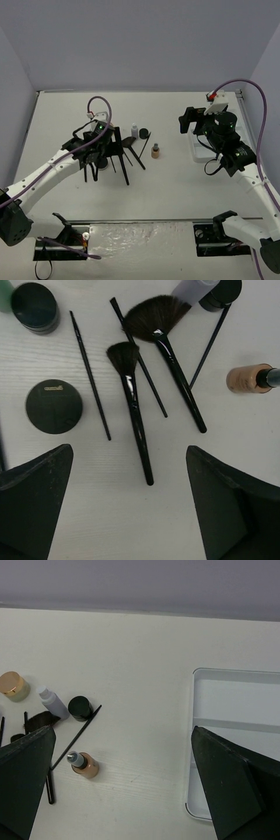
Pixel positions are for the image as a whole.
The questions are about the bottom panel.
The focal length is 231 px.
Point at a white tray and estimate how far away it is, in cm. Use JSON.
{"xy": [252, 729], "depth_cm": 41.1}
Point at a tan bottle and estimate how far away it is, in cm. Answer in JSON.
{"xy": [83, 765], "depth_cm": 37.1}
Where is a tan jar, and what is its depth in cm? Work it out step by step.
Location: (12, 685)
Endpoints: (0, 676), (26, 696)
Size in the image = √((26 − 0)² + (696 − 676)²) = 33 px
Physical size ≈ 7.1 cm
Depth = focal length × physical size ÷ size in the image = 231 × 7.1 ÷ 33 = 49.7 cm
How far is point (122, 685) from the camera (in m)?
0.501
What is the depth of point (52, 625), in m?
0.626
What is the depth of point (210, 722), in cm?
42.5
